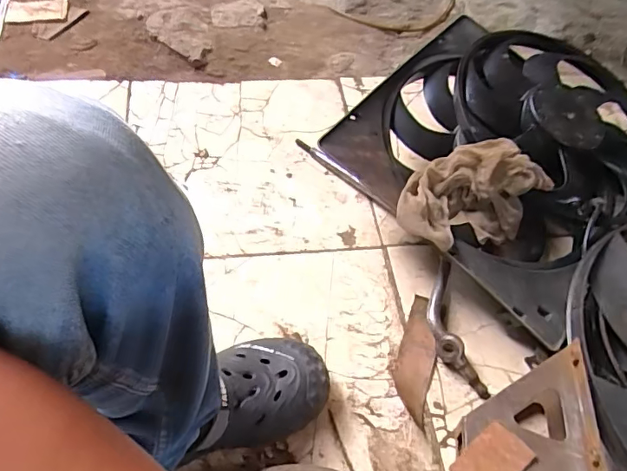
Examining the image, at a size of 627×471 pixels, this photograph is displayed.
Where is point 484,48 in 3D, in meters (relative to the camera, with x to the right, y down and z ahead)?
(0.266, -0.293, 0.756)

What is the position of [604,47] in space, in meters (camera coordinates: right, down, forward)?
(0.581, -0.376, 0.973)

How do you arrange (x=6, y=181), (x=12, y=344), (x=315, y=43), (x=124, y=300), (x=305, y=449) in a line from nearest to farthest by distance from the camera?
(x=6, y=181), (x=12, y=344), (x=124, y=300), (x=305, y=449), (x=315, y=43)

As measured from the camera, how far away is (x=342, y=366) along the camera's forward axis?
64.2 cm

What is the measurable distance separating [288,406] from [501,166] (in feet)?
1.347

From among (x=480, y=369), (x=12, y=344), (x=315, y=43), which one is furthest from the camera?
(x=315, y=43)

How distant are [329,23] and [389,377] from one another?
0.707 m

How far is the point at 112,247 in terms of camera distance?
0.221 metres

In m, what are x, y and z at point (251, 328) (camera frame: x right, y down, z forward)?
(-0.083, 0.124, 0.658)

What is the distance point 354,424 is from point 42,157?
0.514 metres

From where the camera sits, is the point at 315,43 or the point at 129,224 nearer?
the point at 129,224

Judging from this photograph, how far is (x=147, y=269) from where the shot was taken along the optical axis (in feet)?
0.810

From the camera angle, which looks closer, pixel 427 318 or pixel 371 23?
pixel 427 318

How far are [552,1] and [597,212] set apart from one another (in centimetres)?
54.3

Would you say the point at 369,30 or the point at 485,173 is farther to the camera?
the point at 369,30

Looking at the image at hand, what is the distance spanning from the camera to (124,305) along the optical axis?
0.249 metres

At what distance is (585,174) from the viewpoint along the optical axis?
72.6 centimetres

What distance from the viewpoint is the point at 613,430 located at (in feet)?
1.786

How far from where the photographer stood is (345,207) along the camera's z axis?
78.2cm

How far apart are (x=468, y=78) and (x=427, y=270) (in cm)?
29.2

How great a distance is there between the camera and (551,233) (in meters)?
0.765

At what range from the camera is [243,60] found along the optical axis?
0.898 metres
